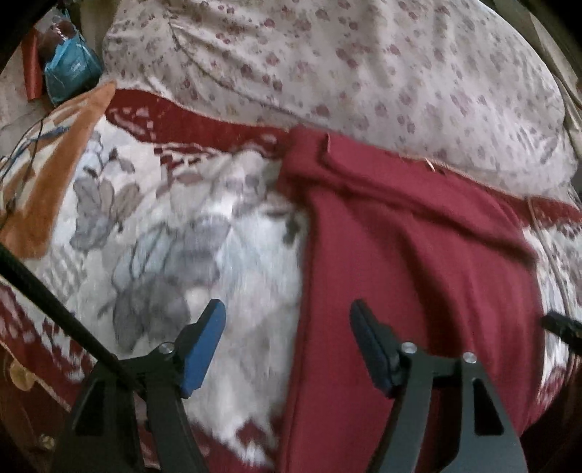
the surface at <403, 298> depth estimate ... 6 in.
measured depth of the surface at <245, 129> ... 15 in.
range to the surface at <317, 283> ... 6 in.
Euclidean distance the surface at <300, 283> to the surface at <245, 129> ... 13 in.
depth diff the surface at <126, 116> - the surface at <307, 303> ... 4 in.
